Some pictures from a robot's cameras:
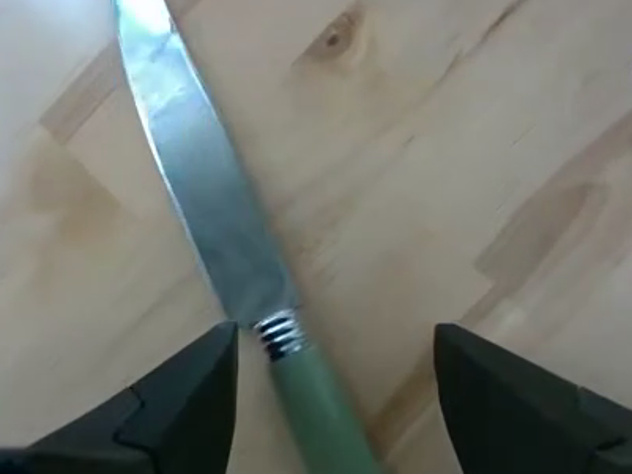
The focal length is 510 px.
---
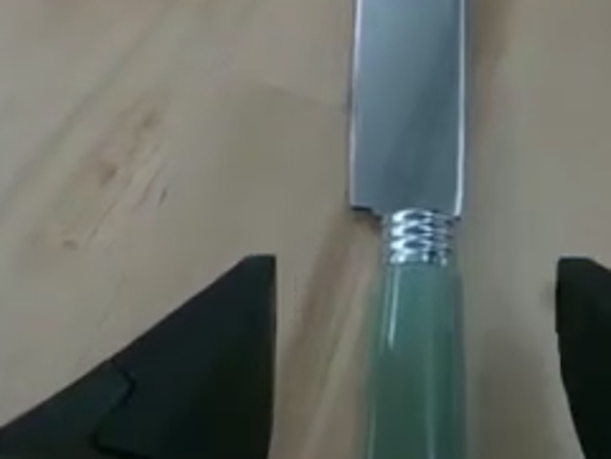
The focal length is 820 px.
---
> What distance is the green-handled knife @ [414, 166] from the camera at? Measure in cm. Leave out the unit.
13.3
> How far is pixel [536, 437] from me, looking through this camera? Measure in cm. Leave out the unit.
12.0
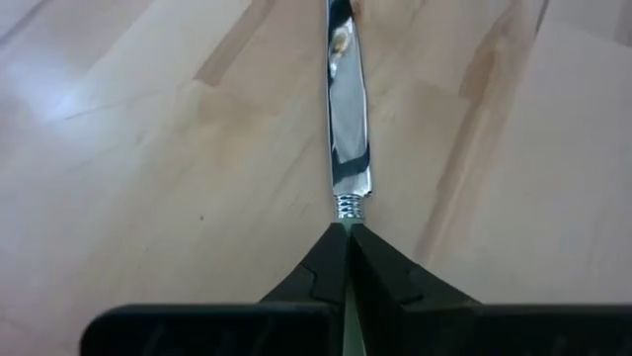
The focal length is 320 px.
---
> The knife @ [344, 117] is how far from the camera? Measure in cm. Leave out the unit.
13.2
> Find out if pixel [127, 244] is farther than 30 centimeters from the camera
No.
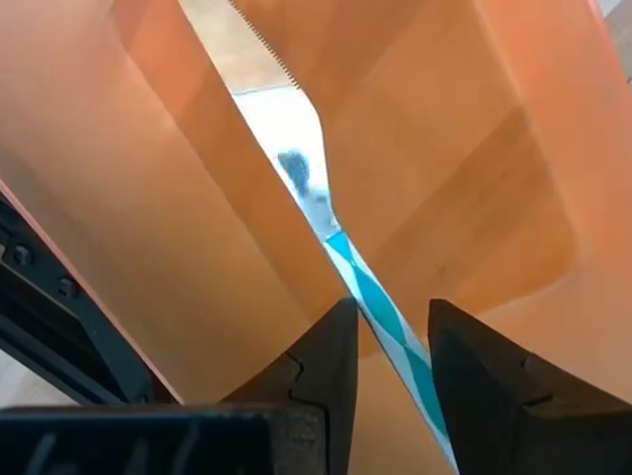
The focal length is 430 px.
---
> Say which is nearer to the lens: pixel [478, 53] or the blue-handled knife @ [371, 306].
blue-handled knife @ [371, 306]
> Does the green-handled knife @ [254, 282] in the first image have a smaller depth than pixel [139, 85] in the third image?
Yes.
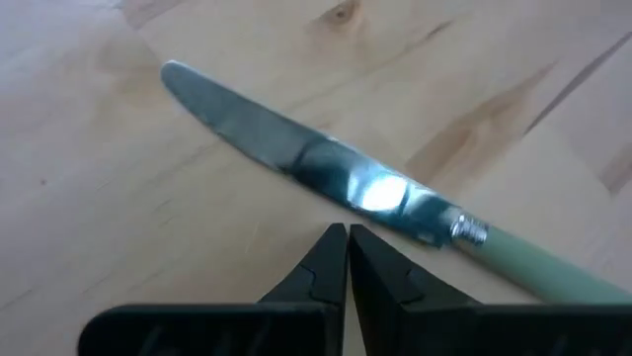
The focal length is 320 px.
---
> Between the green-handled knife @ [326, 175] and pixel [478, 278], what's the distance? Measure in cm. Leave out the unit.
6.7
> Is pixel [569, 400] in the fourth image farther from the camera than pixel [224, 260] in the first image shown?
No.
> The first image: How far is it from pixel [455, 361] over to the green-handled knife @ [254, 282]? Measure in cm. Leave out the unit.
4.9
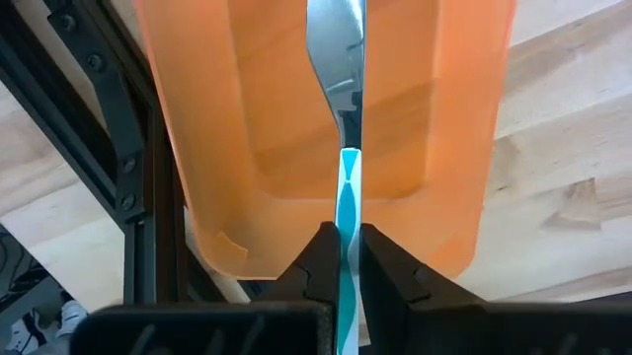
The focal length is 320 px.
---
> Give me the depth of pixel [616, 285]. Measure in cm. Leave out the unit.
22.6
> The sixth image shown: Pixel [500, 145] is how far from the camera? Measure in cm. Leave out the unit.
18.9
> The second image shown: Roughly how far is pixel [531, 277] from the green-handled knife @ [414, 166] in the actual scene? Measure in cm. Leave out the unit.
2.5
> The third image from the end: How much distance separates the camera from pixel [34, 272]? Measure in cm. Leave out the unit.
17.4
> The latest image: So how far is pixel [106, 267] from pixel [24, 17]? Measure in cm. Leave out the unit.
19.2
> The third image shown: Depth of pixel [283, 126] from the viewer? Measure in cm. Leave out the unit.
13.6
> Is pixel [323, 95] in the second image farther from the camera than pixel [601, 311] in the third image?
Yes.
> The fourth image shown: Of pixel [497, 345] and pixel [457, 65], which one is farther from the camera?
pixel [457, 65]
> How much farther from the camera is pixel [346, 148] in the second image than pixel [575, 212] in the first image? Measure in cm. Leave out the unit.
2.1
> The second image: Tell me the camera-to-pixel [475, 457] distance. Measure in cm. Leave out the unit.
11.9
